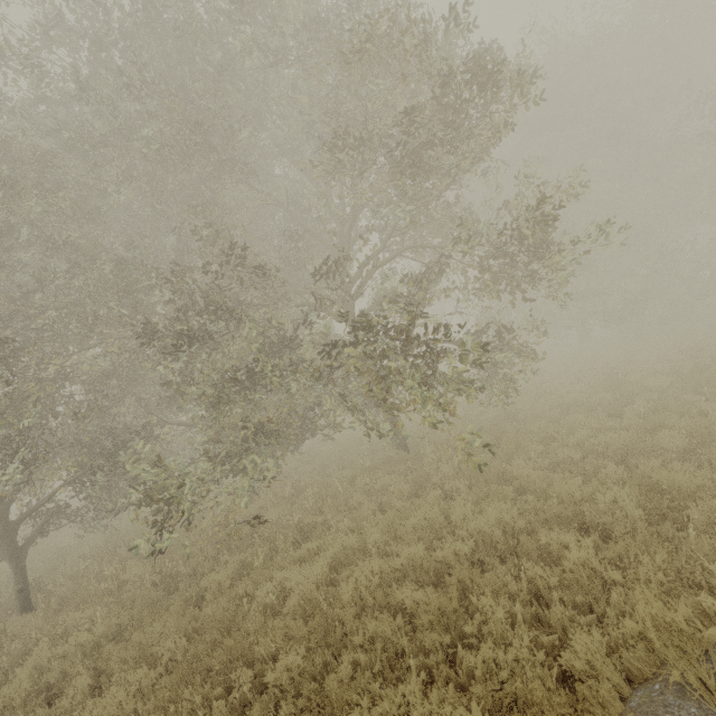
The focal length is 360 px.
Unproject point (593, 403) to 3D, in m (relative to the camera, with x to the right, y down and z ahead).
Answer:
(6.95, 1.34, 10.57)

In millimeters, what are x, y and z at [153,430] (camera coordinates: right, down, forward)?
(-5913, 2090, 10367)

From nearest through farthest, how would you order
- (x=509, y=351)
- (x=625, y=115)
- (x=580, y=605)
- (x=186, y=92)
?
(x=580, y=605) < (x=186, y=92) < (x=509, y=351) < (x=625, y=115)

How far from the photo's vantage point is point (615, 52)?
18344mm

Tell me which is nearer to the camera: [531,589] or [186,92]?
[531,589]

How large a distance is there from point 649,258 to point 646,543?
17.5m

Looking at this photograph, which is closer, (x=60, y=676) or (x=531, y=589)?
(x=531, y=589)

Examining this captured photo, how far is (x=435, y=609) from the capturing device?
425 centimetres

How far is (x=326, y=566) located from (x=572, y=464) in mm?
5373

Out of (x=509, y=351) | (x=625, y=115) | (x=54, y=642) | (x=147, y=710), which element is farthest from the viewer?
(x=625, y=115)

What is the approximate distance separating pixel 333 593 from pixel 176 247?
31.0ft

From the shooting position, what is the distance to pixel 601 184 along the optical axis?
1700cm

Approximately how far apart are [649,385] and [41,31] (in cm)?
1661

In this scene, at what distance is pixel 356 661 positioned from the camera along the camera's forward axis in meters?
4.35

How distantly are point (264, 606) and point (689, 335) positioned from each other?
1856 cm

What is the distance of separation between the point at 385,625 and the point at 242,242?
40.6 feet

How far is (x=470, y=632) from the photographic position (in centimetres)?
432

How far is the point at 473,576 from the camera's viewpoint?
4914mm

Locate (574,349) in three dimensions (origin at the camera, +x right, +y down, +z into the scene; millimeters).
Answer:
(11971, -464, 19797)

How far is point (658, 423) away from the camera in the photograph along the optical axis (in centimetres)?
770

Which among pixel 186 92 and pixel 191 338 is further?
pixel 186 92

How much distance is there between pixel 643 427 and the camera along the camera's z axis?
780 cm

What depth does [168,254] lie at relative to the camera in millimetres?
10195
